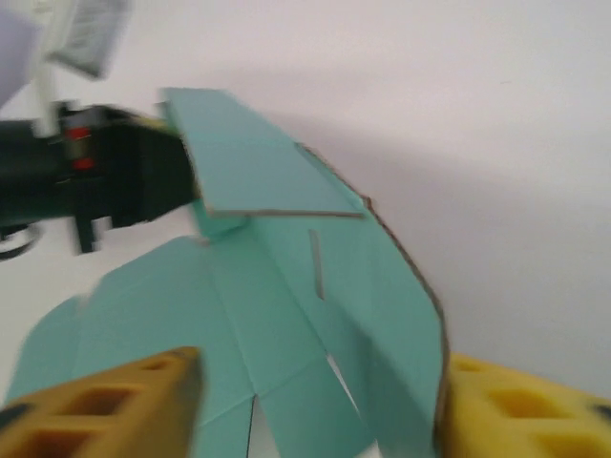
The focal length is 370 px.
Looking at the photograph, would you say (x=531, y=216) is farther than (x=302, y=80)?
No

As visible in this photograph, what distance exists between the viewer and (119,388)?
0.072m

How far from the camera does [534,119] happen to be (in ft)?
0.904

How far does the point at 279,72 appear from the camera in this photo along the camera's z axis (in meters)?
0.398

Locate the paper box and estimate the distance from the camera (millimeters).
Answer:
(277, 277), 276 millimeters

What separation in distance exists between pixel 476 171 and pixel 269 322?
183 millimetres

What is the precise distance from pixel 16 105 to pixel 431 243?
2.018ft

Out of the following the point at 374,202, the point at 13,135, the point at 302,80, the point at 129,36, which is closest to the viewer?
the point at 13,135

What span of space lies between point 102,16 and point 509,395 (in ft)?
0.786

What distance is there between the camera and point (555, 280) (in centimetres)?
21.7

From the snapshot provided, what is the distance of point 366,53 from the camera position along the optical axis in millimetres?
372

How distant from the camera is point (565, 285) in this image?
0.213 metres

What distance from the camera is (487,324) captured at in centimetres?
21.5

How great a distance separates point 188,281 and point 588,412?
0.272m

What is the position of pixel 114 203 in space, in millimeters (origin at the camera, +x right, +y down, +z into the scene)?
(-114, -14, 218)

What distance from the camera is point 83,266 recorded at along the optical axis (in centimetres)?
33.6

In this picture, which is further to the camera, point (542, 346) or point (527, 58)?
point (527, 58)

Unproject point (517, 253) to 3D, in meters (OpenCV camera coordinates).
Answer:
(0.131, 0.016, 0.231)
